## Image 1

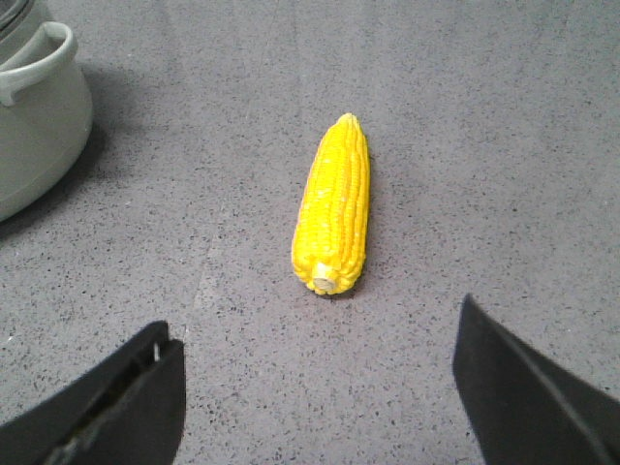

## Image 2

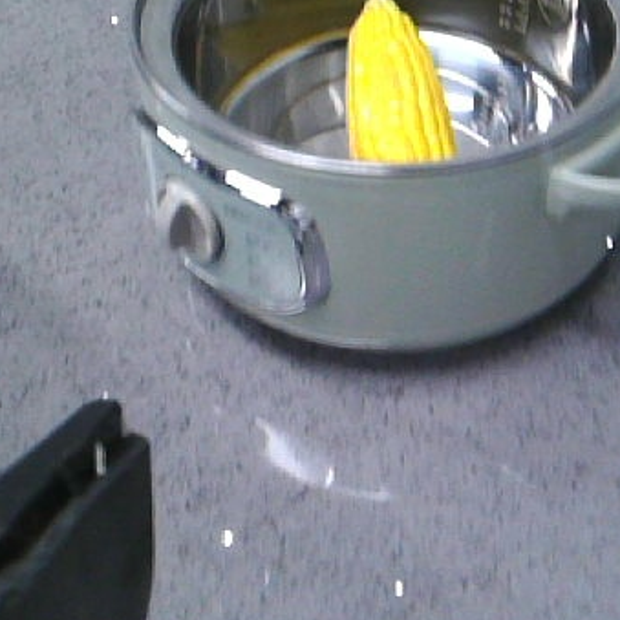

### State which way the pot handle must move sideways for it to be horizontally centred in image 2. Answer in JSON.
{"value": "left"}

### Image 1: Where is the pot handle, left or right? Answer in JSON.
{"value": "left"}

